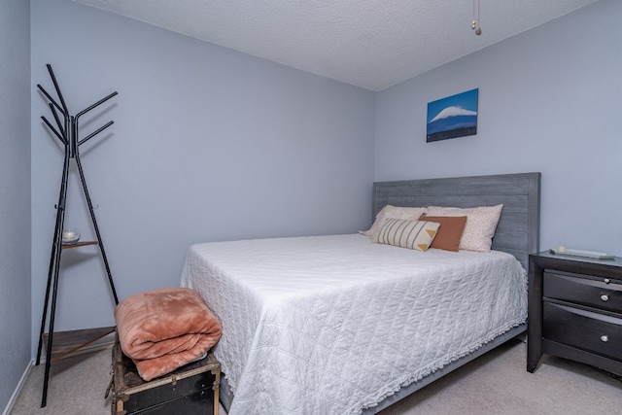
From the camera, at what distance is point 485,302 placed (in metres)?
1.92

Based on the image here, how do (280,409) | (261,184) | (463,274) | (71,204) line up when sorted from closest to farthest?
(280,409) < (463,274) < (71,204) < (261,184)

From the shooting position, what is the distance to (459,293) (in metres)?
1.77

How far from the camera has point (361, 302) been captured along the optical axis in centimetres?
135

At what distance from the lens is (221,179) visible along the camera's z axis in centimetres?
270

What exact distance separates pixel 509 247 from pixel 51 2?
12.5ft

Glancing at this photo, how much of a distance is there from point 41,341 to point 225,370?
54.5 inches

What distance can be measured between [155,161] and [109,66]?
29.5 inches

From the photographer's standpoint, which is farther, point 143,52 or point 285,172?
point 285,172

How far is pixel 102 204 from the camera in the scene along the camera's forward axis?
2215 millimetres

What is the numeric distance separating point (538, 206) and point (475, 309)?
1.08m

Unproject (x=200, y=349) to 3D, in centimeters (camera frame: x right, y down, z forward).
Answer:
(-51, 66, 138)

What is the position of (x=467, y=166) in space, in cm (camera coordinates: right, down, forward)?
(149, -39, 281)

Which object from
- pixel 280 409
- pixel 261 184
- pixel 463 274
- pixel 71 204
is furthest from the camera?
pixel 261 184

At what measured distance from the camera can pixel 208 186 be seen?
104 inches

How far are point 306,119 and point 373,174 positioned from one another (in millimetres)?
1149

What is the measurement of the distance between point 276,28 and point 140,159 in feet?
4.94

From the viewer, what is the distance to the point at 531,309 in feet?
6.48

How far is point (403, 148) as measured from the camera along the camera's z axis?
3406mm

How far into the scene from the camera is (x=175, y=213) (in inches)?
98.1

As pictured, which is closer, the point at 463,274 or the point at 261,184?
the point at 463,274

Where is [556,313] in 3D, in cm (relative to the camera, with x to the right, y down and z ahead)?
(156, 67, 188)
